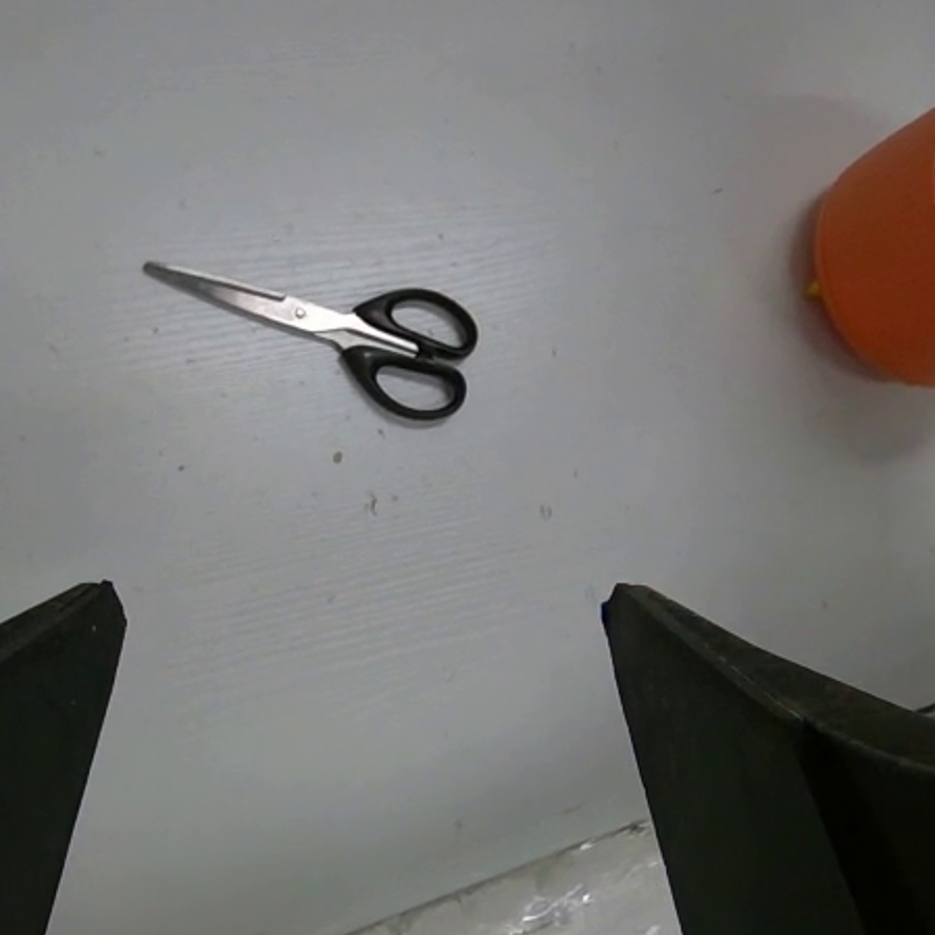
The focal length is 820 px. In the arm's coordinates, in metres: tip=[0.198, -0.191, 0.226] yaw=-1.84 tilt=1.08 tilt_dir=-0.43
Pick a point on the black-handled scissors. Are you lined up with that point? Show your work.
Black-handled scissors: at (373, 342)
Where the gripper would land if lowered vertically: (236, 628)
Offset right in the image ≈ 0.061 m
Offset up in the image ≈ 0.134 m
Image right, in the arm's axes = (cos(yaw), sin(yaw)) = (cos(-1.84), sin(-1.84)) = (-0.266, -0.964)
Image up, in the arm's axes = (-sin(yaw), cos(yaw)) = (0.964, -0.266)
Move = offset right × image right + offset up × image up = 0.061 × (-0.266, -0.964) + 0.134 × (0.964, -0.266) = (0.113, -0.094) m
Target = tip + move = (0.198, -0.191) + (0.113, -0.094) = (0.311, -0.285) m
Length of the move = √(0.113² + (-0.094)²) = 0.147 m
Lined up (within 0.02 m)? 0.147 ≥ 0.02, so no
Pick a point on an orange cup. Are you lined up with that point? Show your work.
Orange cup: at (900, 296)
Where the gripper would land if lowered vertically: (236, 628)
Offset right in the image ≈ 0.323 m
Offset up in the image ≈ 0.166 m
Image right, in the arm's axes = (cos(yaw), sin(yaw)) = (cos(-1.84), sin(-1.84)) = (-0.266, -0.964)
Image up, in the arm's axes = (-sin(yaw), cos(yaw)) = (0.964, -0.266)
Move = offset right × image right + offset up × image up = 0.323 × (-0.266, -0.964) + 0.166 × (0.964, -0.266) = (0.074, -0.356) m
Target = tip + move = (0.198, -0.191) + (0.074, -0.356) = (0.272, -0.547) m
Length of the move = √(0.074² + (-0.356)²) = 0.364 m
Lined up (within 0.02 m)? 0.364 ≥ 0.02, so no
